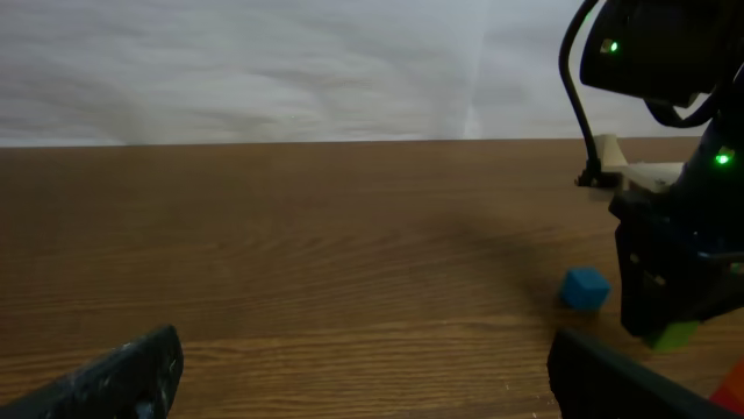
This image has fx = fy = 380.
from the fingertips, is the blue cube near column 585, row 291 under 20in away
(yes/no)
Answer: Yes
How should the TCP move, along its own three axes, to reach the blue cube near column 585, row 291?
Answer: 6.9in right / 5.0in down / 7.6in forward
